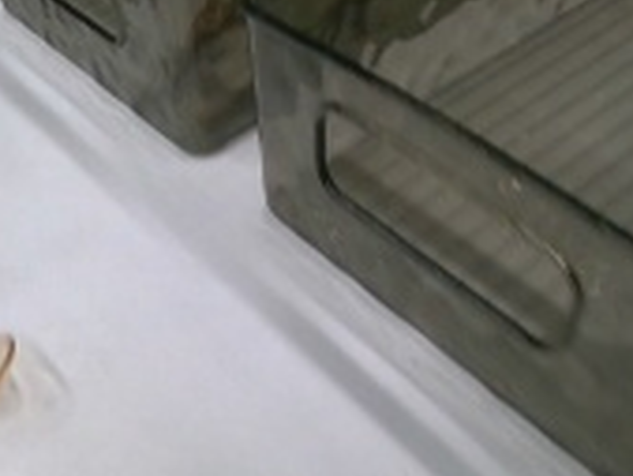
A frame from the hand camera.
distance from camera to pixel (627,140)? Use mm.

291 mm

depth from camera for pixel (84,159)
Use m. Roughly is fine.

0.29 m

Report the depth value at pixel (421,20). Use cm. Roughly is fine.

28 cm

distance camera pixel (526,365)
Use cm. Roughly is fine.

20 cm

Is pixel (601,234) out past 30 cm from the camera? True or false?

false

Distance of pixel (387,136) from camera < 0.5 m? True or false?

true

